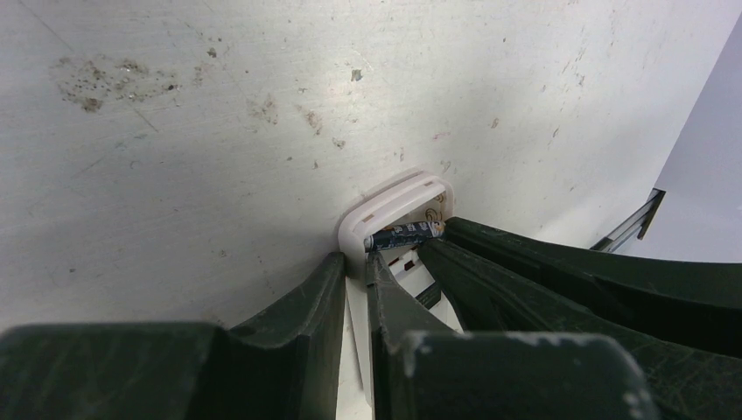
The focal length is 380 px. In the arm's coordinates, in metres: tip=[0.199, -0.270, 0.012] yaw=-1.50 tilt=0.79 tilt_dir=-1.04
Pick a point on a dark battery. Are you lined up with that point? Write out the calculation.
Dark battery: pixel (410, 234)
Where the gripper would land if lowered vertically: (345, 250)
Error right in the picture ≈ 0.022 m
Error up in the picture ≈ 0.004 m
Picture right, in the arm's axes = (cos(yaw), sin(yaw)) = (cos(-1.50), sin(-1.50)) = (0.071, -0.997)
Picture up, in the arm's axes = (-sin(yaw), cos(yaw)) = (0.997, 0.071)
Move = error right · picture right + error up · picture up = 0.022 · (0.071, -0.997) + 0.004 · (0.997, 0.071) = (0.006, -0.022) m
New position = tip + move = (0.199, -0.270) + (0.006, -0.022) = (0.205, -0.292) m
Length of the move = √(0.006² + (-0.022)²) = 0.023 m
Lined up (within 0.02 m)? 0.023 ≥ 0.02, so no
